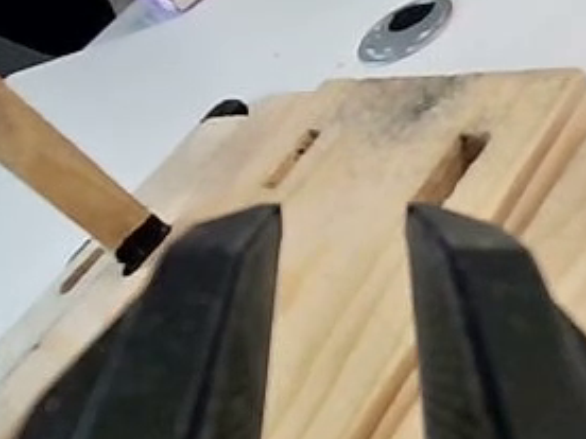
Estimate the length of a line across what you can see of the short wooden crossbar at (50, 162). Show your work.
True size ≈ 2.4 cm
Opposite edges: (29, 187), (69, 140)
Apparent size = √((69 - 29)² + (187 - 140)²) = 62 px
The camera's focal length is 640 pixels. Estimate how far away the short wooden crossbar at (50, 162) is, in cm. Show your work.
Distance = focal length · true size / apparent size = 640 · 2.4 / 62 = 24.8 cm
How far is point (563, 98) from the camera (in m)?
0.203
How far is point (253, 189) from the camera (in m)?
0.264
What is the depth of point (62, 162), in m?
0.252
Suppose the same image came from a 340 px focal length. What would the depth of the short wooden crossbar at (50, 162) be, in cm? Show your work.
Distance = focal length · true size / apparent size = 340 · 2.4 / 62 = 13.2 cm
